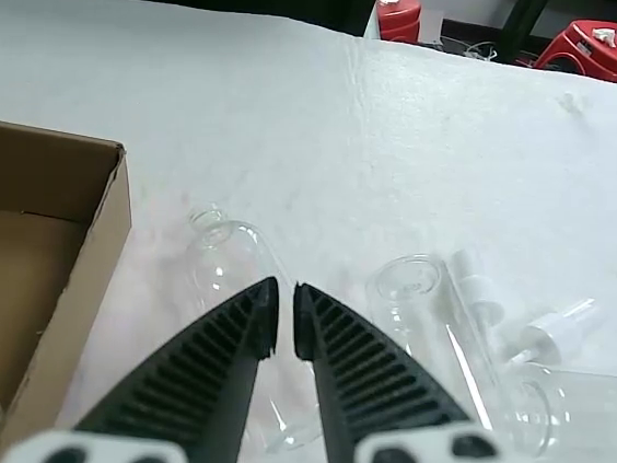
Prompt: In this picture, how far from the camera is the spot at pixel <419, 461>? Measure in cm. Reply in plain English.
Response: From where the picture was taken, the spot at pixel <419, 461> is about 7.2 cm away.

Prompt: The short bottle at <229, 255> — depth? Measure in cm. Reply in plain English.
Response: Relative to the camera, the short bottle at <229, 255> sits at a depth of 24.9 cm.

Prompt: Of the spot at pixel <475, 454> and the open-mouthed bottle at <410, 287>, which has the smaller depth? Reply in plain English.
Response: The nearer to the camera, of the spot at pixel <475, 454> and the open-mouthed bottle at <410, 287>, is the spot at pixel <475, 454>.

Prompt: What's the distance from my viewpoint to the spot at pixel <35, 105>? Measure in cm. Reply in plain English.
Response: Looking through the camera, the spot at pixel <35, 105> is about 29.9 cm away.

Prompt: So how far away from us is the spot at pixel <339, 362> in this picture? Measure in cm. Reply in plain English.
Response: Seen from the camera, the spot at pixel <339, 362> lies at a depth of 10.5 cm.

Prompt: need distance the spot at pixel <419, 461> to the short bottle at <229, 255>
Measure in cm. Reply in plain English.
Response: The 3D distance between the spot at pixel <419, 461> and the short bottle at <229, 255> comes to 18.7 cm.

